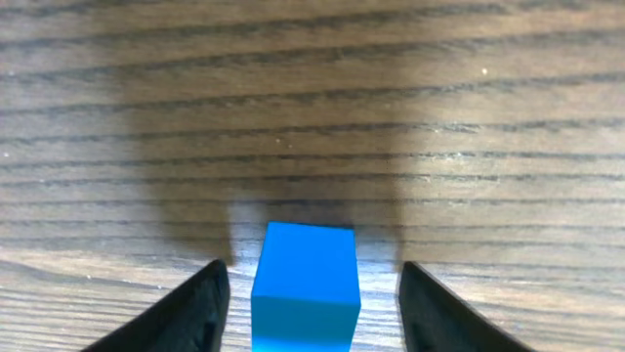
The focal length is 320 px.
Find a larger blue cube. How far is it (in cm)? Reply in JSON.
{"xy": [307, 289], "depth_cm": 7.8}
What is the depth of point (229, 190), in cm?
9.1
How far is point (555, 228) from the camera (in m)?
0.094
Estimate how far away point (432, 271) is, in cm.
10.4
